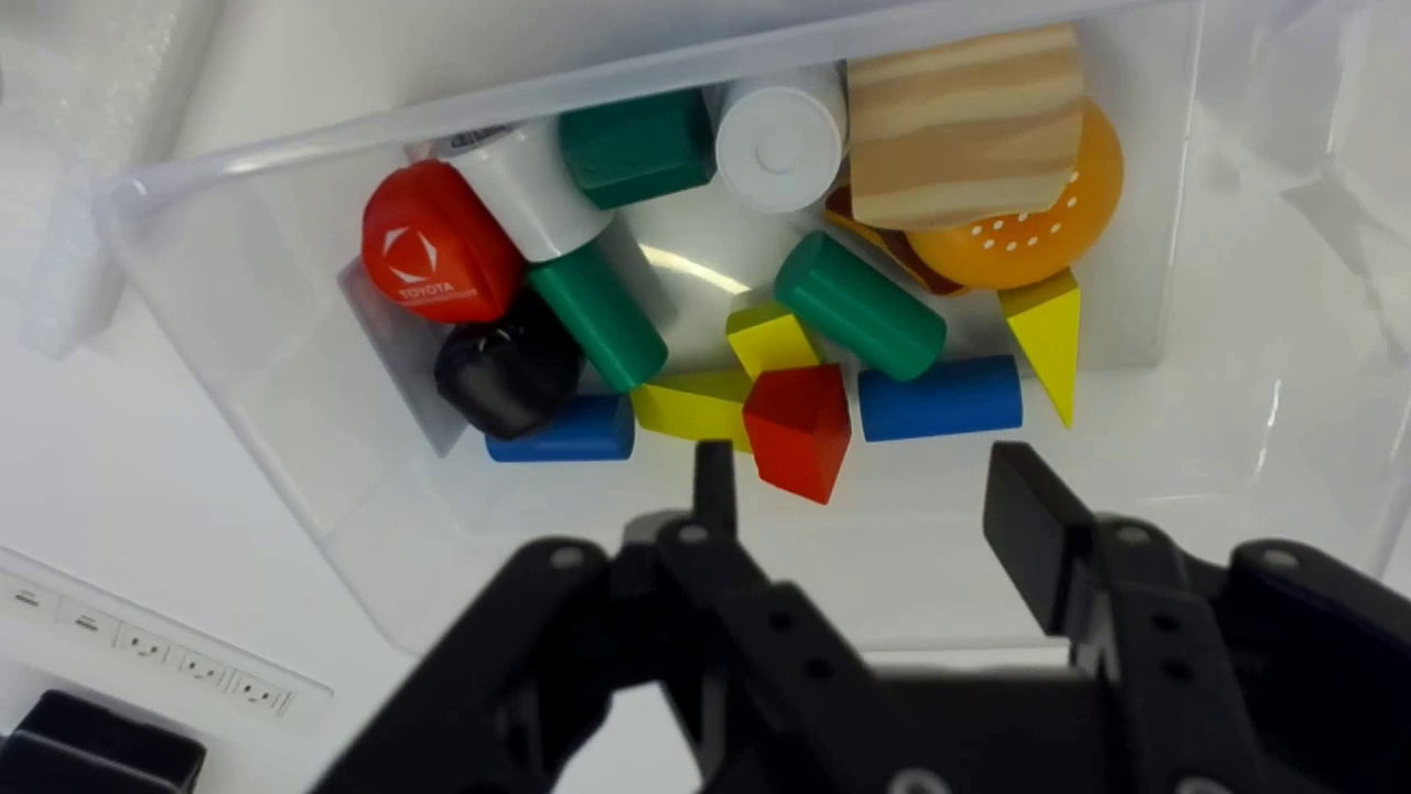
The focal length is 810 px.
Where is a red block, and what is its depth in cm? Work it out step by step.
Position in the image: (799, 431)
Endpoints: (790, 368), (805, 497)
Span in pixels = √((805 − 790)² + (497 − 368)²) = 130 px
True span ≈ 4.9 cm
Distance = focal length × true span ÷ span in pixels = 810 × 4.9 ÷ 130 = 30.5 cm
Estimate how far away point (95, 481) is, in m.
0.436
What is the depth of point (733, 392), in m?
0.319
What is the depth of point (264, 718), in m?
0.569
